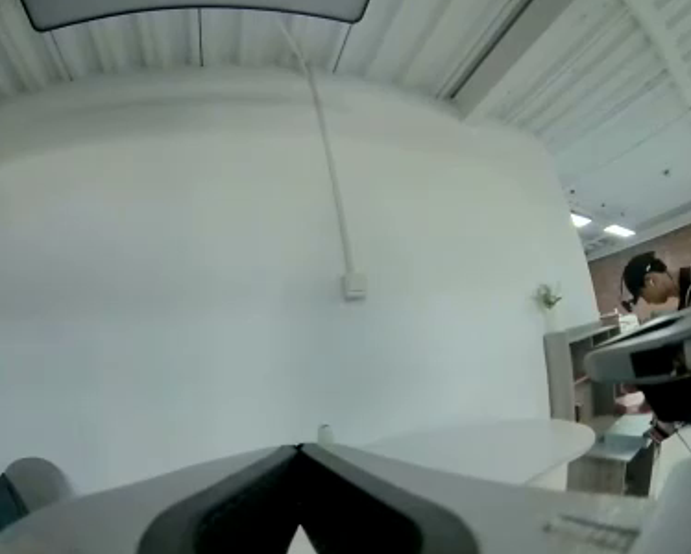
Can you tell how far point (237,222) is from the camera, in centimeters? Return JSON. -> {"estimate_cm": 96.7}
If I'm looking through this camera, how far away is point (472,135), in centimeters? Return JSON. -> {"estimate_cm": 169.5}
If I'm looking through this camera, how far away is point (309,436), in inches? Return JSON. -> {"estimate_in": 33.2}
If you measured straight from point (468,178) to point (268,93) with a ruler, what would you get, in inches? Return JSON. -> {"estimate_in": 45.3}
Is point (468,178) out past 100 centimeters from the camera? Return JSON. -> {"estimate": true}
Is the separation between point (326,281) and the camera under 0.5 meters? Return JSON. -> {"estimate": false}
